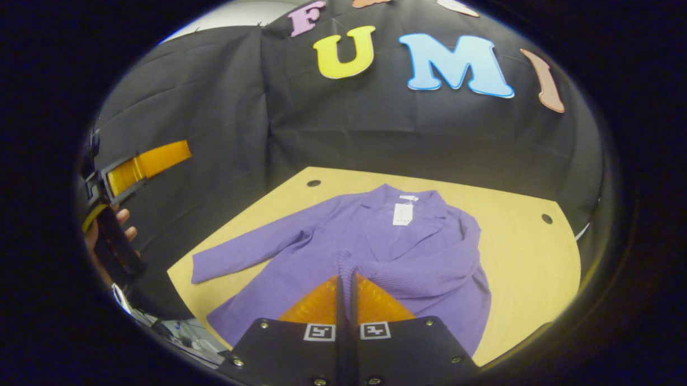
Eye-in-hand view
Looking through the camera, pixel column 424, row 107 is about 48 cm away.
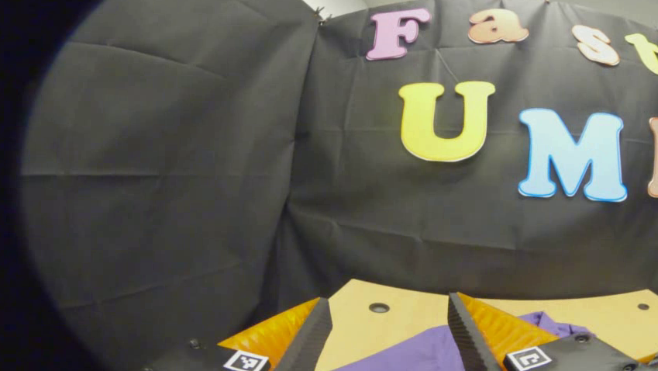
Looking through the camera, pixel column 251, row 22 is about 96 cm away.
